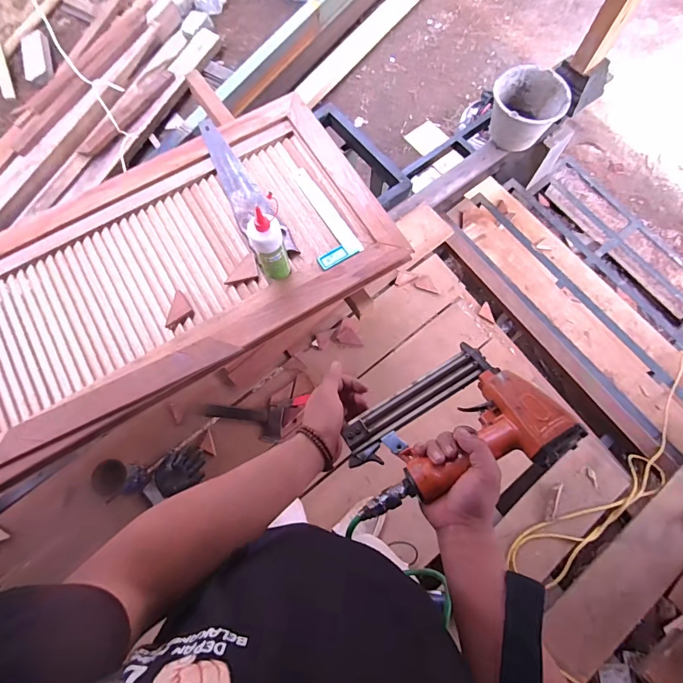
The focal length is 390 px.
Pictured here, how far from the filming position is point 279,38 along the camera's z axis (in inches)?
83.59

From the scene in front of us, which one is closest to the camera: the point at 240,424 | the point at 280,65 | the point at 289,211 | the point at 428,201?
the point at 289,211

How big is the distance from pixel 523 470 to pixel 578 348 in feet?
1.987

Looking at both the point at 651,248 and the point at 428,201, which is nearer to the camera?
the point at 428,201

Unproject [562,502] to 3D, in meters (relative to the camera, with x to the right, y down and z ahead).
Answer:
(0.700, 0.508, 1.235)

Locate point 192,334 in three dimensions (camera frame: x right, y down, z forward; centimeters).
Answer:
(-35.4, -1.6, 92.5)

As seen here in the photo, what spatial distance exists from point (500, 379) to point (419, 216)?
3.862 ft

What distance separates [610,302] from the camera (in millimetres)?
1735

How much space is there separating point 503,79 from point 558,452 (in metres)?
1.518

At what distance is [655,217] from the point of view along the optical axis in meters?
2.020

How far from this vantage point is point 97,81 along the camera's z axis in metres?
2.194

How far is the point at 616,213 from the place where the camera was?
6.697 feet

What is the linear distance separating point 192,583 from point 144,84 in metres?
2.771

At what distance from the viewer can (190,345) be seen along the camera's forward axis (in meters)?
0.885

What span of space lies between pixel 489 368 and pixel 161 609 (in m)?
0.427

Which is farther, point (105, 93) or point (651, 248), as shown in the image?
point (105, 93)

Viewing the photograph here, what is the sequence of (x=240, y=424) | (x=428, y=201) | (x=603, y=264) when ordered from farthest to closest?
(x=603, y=264), (x=428, y=201), (x=240, y=424)

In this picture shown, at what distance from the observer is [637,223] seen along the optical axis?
201.5 centimetres

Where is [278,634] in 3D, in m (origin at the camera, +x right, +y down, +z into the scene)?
(-0.037, 0.172, 0.229)

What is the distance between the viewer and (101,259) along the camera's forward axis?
0.995 meters

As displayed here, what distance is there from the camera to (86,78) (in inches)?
86.10

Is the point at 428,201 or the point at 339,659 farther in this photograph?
the point at 428,201

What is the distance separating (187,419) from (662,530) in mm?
1568
